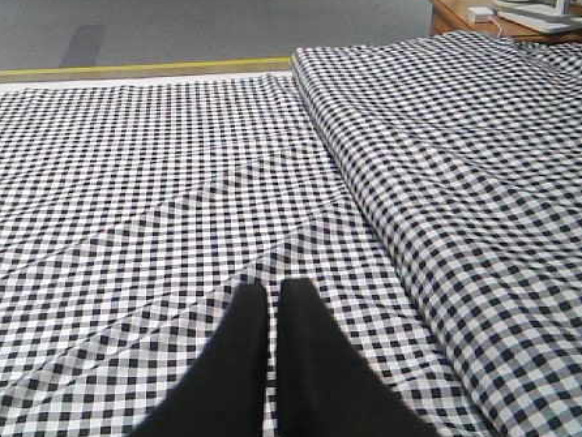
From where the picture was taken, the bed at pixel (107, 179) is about 41.6 inches away.
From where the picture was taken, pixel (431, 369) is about 27.4 inches away.
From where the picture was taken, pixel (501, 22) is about 69.4 inches away.
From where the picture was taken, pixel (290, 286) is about 4.5 inches away.
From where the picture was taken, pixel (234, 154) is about 44.4 inches away.
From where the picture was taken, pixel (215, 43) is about 130.5 inches away.
